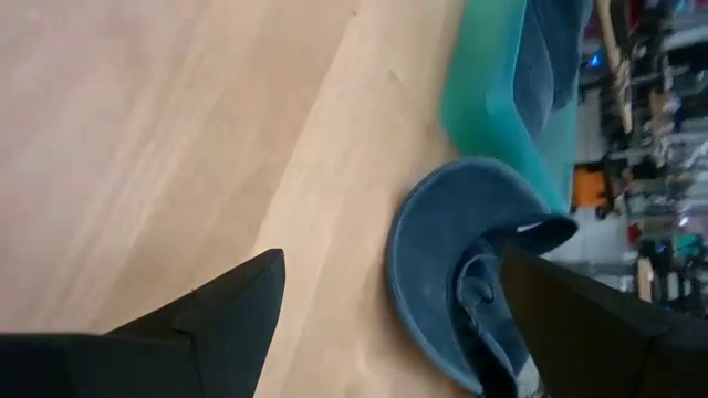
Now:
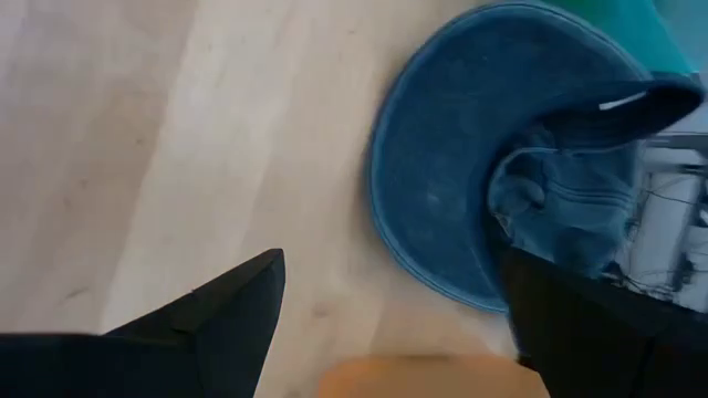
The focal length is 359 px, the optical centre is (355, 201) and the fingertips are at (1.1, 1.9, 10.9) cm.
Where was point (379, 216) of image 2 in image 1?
[401, 298]
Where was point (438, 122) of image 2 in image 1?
[429, 232]
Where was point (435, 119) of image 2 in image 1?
[428, 230]
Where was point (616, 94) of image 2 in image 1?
[529, 221]
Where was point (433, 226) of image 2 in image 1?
[430, 312]
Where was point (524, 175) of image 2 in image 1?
[479, 277]
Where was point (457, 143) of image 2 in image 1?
[440, 248]
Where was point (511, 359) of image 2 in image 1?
out of view
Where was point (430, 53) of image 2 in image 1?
[429, 185]
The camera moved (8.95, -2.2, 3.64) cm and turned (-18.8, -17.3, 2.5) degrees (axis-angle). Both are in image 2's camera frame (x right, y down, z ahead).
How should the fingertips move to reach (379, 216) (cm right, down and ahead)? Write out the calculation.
Match in image 1: (401, 298)
Lens distortion: small
Corrected for the turn = (401, 298) rotated by (18.8, 17.3, -2.5) degrees = (519, 176)
Disparity in x = 519 − 379 = 140 px
Pixels from centre = 519 − 355 = 164 px
Depth = (focal length × move right − pixels from centre × move ahead) ÷ disparity = (359 × 8.95 − 164 × 3.64) ÷ 140 = (3213.05 − 596.96) ÷ 140 = 2616.09 ÷ 140 = 18.7 cm
Right of the camera = (x − centre x) × depth ÷ focal length = (379 − 355) × 18.7 ÷ 359 = 1.3 cm
Down from the camera = (y − centre y) × depth ÷ focal length = (216 − 201) × 18.7 ÷ 359 = 0.8 cm
Offset = (right, down, depth) − fingertips = (1.3, 0.8, 18.7) − (1.1, 1.9, 10.9) = (0.2, -1.1, 7.8) cm
Would the fingertips close on that exact spot? no
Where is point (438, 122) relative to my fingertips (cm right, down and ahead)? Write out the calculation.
Match in image 1: (429, 232)
Lens distortion: small
Corrected for the turn = (429, 232) rotated by (18.8, 17.3, -2.5) degrees = (558, 101)
Disparity in x = 558 − 438 = 120 px
Pixels from centre = 558 − 355 = 203 px
Depth = (focal length × move right − pixels from centre × move ahead) ÷ disparity = (359 × 8.95 − 203 × 3.64) ÷ 120 = (3213.05 − 738.92) ÷ 120 = 2474.13 ÷ 120 = 20.6 cm
Right of the camera = (x − centre x) × depth ÷ focal length = (438 − 355) × 20.6 ÷ 359 = 4.8 cm
Down from the camera = (y − centre y) × depth ÷ focal length = (122 − 201) × 20.6 ÷ 359 = -4.5 cm
Offset = (right, down, depth) − fingertips = (4.8, -4.5, 20.6) − (1.1, 1.9, 10.9) = (3.7, -6.4, 9.7) cm
Would the fingertips close on that exact spot? no
